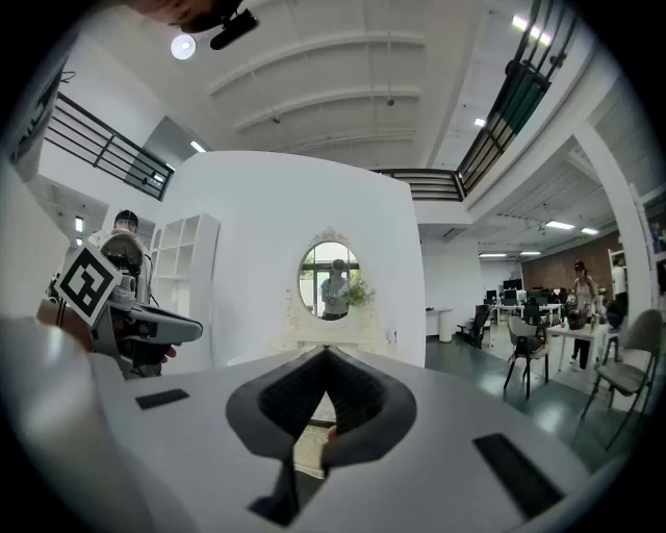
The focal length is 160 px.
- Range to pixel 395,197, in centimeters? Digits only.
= 116.5
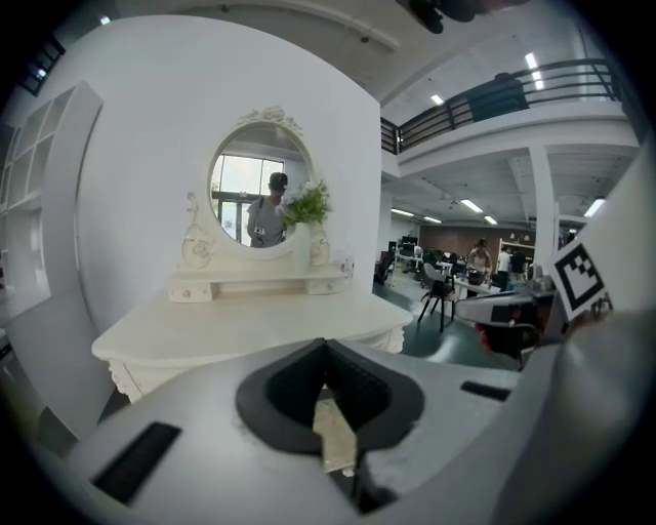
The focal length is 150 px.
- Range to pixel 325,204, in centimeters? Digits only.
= 60.4
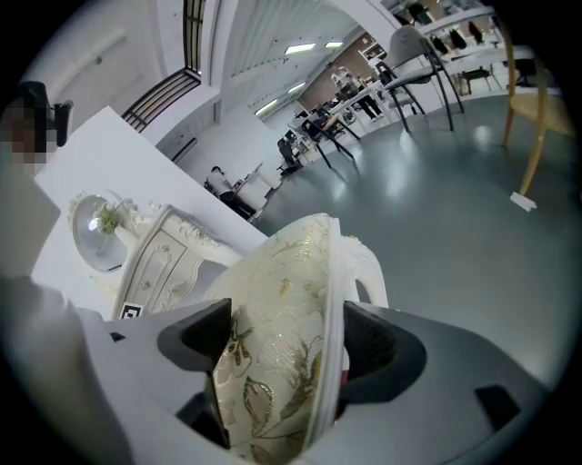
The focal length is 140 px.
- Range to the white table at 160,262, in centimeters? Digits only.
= 36.4
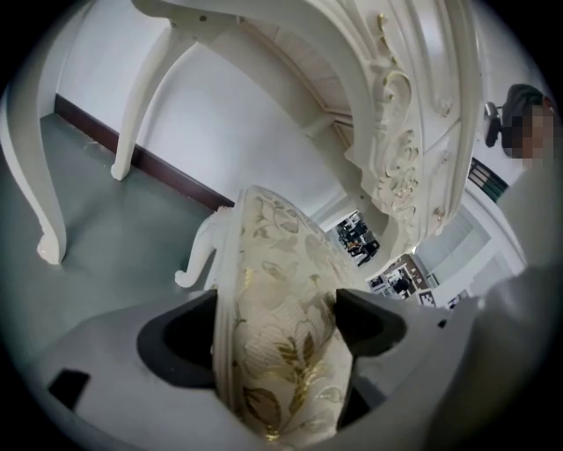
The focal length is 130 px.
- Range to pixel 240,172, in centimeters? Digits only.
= 55.2
